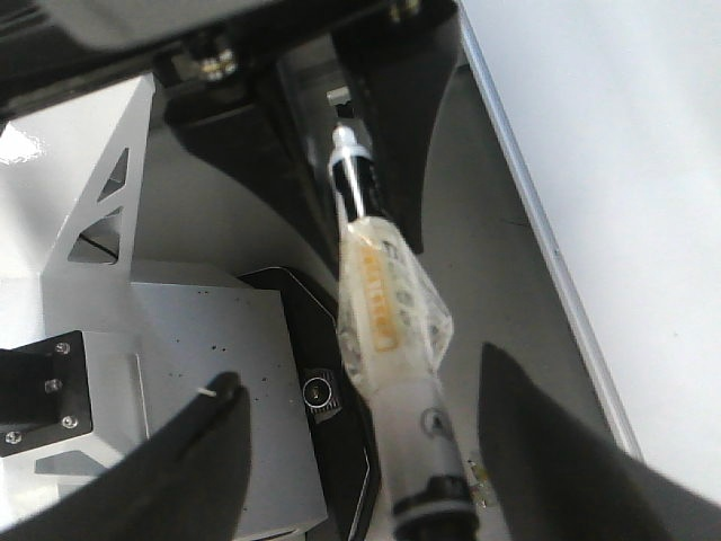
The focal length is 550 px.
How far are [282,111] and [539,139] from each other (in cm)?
37.4

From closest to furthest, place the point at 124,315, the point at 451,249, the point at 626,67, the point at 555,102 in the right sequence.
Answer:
the point at 626,67 → the point at 555,102 → the point at 124,315 → the point at 451,249

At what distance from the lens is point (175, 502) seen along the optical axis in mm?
77

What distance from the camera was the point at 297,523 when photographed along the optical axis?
2.524ft

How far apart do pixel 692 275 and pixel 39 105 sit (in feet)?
1.19

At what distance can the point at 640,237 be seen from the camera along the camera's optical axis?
37.9cm

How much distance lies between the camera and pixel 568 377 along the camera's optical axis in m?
1.05

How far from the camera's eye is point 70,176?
0.48 metres

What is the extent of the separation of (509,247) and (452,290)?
0.15 m

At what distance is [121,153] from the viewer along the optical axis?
19.16 inches

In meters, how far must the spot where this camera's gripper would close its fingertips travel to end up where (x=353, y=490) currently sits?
0.89

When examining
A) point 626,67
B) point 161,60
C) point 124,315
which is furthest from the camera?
point 124,315

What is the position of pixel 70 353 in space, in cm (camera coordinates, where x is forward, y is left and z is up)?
(40.7, 20.9, -7.0)

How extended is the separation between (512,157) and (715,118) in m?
0.17

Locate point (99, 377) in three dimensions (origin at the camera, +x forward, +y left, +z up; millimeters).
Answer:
(437, 201, -93)

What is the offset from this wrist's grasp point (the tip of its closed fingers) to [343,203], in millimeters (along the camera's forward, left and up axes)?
(29, 7, 46)

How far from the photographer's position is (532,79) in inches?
17.70

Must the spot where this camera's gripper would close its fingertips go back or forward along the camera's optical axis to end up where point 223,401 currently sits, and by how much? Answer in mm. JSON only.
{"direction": "back", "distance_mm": 18}

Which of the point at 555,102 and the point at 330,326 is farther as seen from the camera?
the point at 330,326

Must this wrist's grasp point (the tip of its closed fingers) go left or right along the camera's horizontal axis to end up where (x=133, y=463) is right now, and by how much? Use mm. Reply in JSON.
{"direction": "left", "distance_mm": 34}

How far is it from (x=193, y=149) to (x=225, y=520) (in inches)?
2.96

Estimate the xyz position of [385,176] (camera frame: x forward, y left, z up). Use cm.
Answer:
(14.0, -0.7, 2.1)

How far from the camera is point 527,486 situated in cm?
9.3

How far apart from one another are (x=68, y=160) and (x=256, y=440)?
431 millimetres

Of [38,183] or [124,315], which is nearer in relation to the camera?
[38,183]

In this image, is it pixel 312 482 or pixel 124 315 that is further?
pixel 312 482

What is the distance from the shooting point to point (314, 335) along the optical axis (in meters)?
1.01
